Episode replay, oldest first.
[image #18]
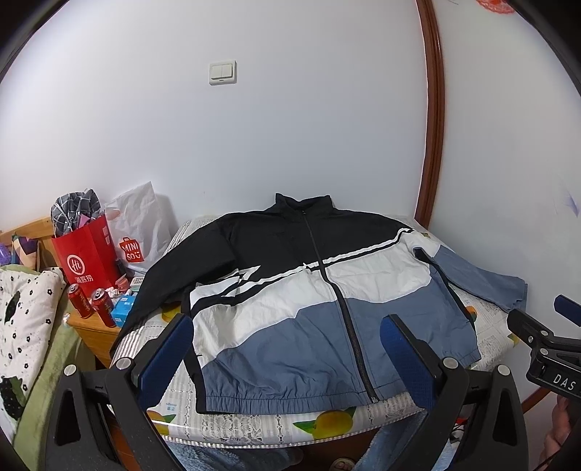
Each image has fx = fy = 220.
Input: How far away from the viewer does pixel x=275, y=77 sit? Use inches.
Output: Approx. 20.6 inches
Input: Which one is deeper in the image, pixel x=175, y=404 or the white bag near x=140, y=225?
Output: The white bag near x=140, y=225
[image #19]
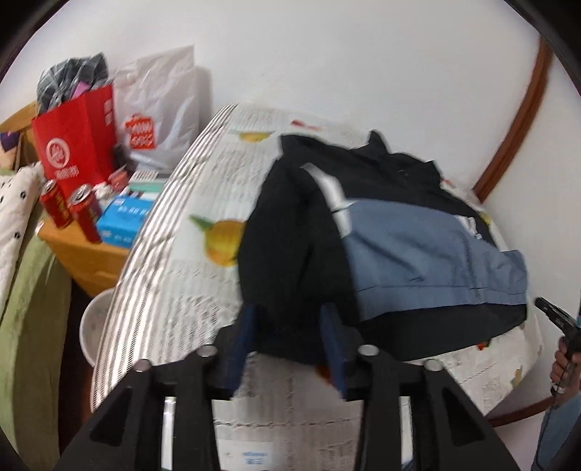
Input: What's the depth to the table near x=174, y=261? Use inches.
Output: Approx. 7.4 inches
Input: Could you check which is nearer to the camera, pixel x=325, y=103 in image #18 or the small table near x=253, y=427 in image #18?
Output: The small table near x=253, y=427 in image #18
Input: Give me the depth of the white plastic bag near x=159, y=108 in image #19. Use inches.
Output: Approx. 14.3 inches
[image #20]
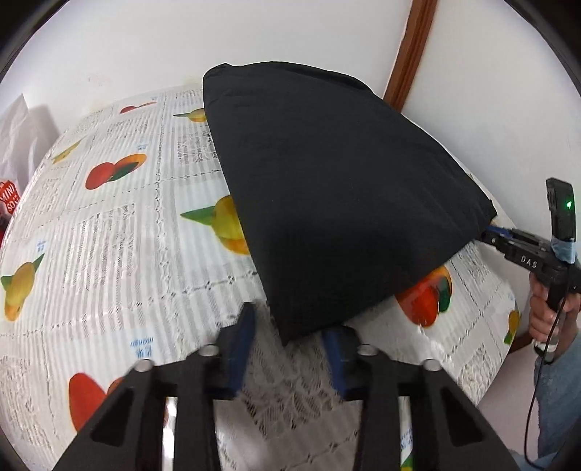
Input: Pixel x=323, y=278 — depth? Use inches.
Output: Approx. 5.2 inches
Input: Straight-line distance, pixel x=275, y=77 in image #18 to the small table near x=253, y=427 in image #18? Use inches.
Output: Approx. 31.1 inches
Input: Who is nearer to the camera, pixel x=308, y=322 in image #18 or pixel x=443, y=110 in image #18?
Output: Pixel x=308, y=322 in image #18
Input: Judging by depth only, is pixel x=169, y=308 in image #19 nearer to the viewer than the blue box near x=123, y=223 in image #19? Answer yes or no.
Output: Yes
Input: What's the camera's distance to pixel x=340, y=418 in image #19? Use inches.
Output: Approx. 5.5 inches
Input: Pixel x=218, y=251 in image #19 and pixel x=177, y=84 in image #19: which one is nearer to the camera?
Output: Pixel x=218, y=251 in image #19
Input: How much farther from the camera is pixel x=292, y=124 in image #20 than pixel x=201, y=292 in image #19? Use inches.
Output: 1.3 inches
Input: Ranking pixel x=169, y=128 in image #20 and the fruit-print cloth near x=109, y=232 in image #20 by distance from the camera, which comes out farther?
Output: Pixel x=169, y=128 in image #20
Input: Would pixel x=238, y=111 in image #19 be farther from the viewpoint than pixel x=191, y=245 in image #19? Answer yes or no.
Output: Yes
